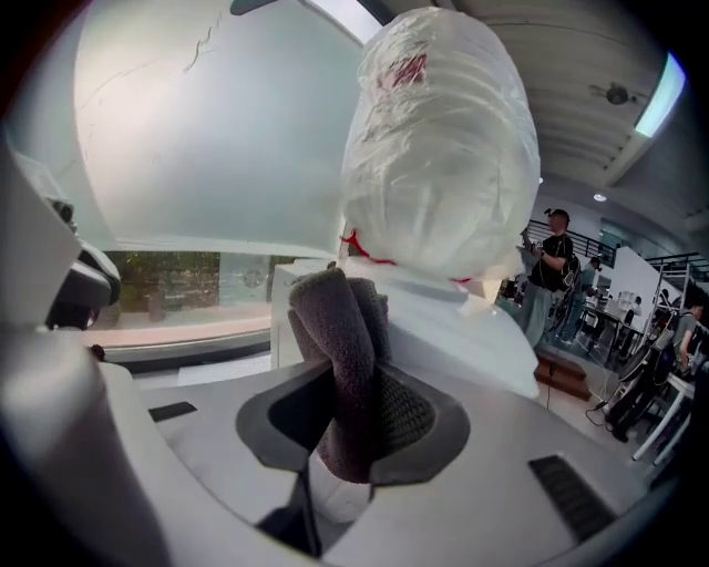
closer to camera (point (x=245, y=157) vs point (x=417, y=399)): point (x=417, y=399)
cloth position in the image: (x=334, y=320)
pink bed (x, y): pink bed not found
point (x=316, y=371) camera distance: 65 mm
